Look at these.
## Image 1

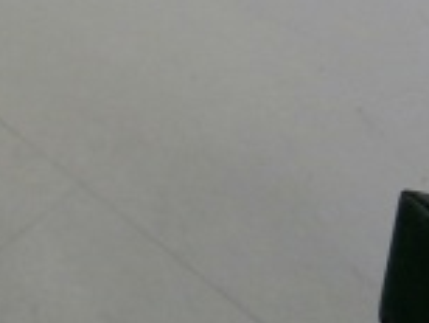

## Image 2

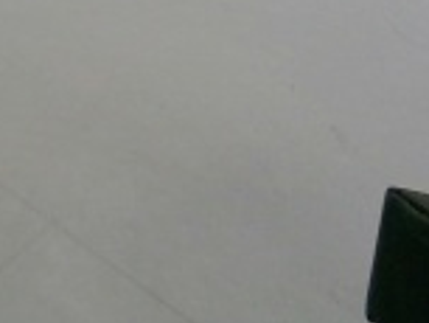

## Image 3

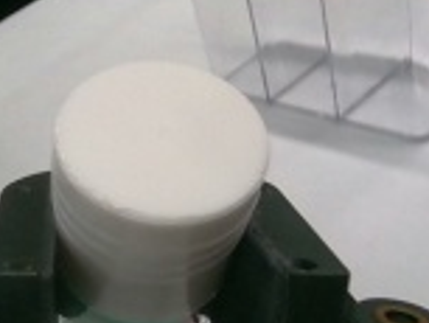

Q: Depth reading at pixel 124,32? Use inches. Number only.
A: 18.3
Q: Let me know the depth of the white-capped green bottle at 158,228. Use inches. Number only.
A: 2.9
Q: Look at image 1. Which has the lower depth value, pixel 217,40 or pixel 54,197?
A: pixel 54,197
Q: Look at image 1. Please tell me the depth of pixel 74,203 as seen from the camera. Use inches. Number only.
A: 6.9
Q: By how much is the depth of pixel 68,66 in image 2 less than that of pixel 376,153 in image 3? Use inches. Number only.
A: 2.4
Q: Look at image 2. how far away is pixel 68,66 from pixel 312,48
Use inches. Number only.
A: 3.6
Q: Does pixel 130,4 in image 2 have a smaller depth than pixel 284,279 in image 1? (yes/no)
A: No.
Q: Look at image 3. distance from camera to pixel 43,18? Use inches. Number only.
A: 21.2
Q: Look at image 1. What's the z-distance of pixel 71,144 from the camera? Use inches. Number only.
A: 7.5
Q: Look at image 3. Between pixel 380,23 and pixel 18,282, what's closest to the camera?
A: pixel 18,282
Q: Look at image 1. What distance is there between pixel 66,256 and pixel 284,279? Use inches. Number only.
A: 2.3
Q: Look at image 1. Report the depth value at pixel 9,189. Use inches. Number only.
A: 6.9
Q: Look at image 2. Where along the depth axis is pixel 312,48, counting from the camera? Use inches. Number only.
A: 9.5
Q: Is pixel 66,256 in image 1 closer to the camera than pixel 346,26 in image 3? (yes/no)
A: Yes.
